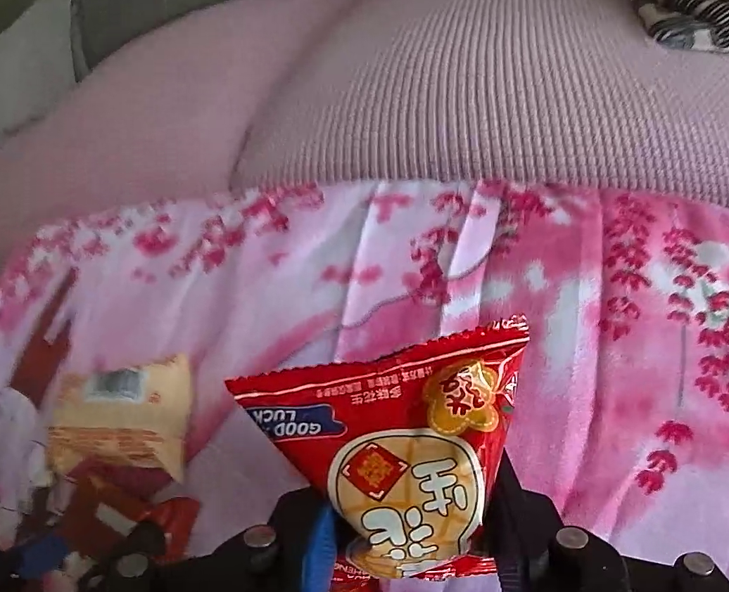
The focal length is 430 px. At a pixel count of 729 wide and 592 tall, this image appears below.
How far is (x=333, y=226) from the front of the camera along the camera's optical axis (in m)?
0.240

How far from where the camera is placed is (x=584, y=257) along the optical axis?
185 mm

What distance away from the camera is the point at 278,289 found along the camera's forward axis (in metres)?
0.224

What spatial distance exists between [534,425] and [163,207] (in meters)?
0.299

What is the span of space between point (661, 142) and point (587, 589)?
0.257 m

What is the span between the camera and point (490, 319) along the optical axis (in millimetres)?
183

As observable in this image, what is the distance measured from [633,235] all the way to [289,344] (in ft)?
0.585

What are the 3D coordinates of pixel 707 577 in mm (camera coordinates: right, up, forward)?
(63, -51, 48)

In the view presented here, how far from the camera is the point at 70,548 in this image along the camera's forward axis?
157 mm

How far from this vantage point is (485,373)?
8.1cm

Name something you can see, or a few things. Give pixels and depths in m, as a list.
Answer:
- beige packet [121, 417]: 0.177 m
- bright red snack bag [402, 424]: 0.083 m

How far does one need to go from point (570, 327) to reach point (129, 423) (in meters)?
0.205

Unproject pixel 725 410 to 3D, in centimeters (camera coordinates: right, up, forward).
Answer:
(14.9, -4.4, 12.9)

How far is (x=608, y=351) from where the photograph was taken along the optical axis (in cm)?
15.9

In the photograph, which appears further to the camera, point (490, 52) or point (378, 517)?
point (490, 52)

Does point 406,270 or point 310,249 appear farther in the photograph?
point 310,249

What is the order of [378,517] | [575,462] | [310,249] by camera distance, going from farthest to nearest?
[310,249], [575,462], [378,517]

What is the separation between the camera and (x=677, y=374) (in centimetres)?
14.4
